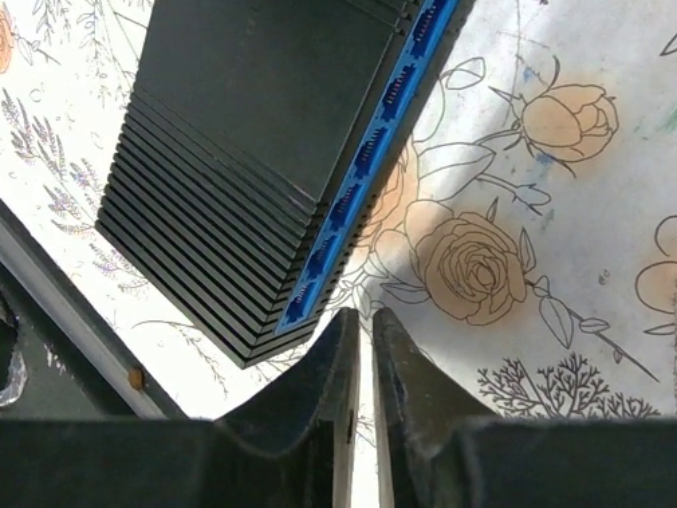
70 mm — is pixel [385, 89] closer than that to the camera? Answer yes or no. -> No.
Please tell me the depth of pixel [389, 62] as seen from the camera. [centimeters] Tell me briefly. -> The range from the camera to pixel [389, 62] is 11.0 cm.
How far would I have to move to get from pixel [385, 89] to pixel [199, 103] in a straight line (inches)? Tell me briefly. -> Going straight from pixel [385, 89] to pixel [199, 103] covers 1.9 in.
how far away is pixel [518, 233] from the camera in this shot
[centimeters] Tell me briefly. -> The depth of pixel [518, 233] is 12.7 cm.
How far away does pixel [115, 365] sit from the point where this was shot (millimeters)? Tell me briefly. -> The camera sees pixel [115, 365] at a depth of 250 mm.
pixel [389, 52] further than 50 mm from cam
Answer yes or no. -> Yes.
